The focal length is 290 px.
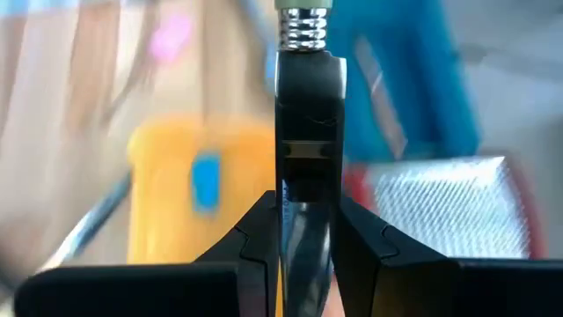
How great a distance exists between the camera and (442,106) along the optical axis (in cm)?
43.4

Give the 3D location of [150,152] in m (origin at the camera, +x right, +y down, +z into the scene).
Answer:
(-0.118, -0.003, 0.262)

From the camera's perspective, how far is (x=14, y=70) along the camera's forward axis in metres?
0.283

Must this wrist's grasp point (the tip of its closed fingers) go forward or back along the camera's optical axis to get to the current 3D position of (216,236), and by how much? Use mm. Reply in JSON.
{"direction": "forward", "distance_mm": 190}

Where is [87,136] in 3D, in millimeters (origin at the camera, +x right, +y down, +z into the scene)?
(-195, -21, 289)

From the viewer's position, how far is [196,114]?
0.332 m

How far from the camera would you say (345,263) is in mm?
79

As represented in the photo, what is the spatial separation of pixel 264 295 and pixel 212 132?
0.232 meters

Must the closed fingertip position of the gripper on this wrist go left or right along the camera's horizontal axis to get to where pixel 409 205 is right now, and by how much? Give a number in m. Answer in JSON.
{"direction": "right", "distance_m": 0.117}

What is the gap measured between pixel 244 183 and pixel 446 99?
33.0cm

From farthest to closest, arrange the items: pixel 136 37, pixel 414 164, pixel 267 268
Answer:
pixel 136 37, pixel 414 164, pixel 267 268

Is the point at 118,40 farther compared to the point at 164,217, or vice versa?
the point at 118,40

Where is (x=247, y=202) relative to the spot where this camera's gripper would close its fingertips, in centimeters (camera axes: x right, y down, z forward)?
(-4.6, 3.3, 20.9)

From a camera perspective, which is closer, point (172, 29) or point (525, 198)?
point (525, 198)

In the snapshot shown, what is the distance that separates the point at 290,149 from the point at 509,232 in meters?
0.321

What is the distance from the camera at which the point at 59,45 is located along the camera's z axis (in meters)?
0.303

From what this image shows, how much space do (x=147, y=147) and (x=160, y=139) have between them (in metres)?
0.018

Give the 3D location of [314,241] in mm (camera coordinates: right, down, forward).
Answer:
(10, 25, 86)

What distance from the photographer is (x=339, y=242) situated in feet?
0.273

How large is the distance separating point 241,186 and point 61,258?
176 mm

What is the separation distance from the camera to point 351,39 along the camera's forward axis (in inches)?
17.38

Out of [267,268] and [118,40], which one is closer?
[267,268]

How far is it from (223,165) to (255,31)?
196 mm

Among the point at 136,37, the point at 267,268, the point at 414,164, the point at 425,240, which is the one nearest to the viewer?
the point at 267,268

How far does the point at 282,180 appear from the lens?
8.2 centimetres

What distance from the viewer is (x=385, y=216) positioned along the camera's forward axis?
27.5cm

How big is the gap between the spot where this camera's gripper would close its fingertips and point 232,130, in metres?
0.188
